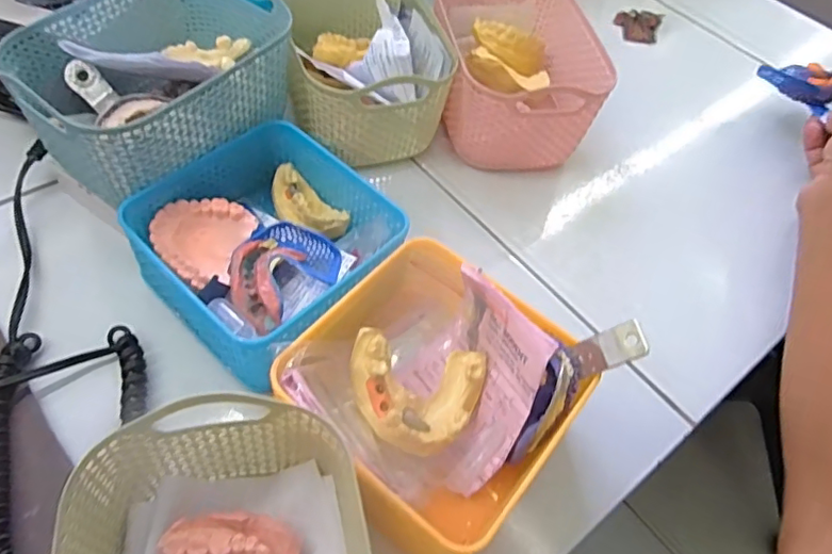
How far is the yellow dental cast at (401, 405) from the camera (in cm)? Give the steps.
Endpoints: (349, 365), (482, 394)
Actual span ≈ 7.1 cm
Apparent span = sqrt((482 - 349)^2 + (394 - 365)^2) = 136 px
Focal length ≈ 590 px
Distance = focal length * actual span / apparent span = 590 * 7.1 / 136 = 30.8 cm
